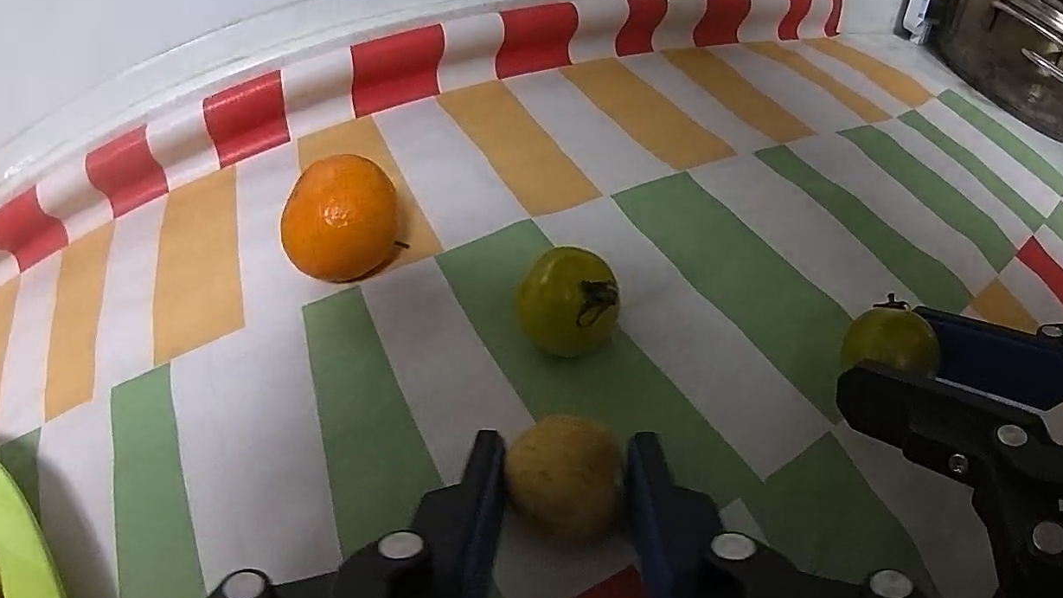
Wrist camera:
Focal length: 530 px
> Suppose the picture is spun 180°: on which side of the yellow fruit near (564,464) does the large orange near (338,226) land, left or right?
right
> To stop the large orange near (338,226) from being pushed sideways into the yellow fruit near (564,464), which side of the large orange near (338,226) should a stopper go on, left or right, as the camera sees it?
right
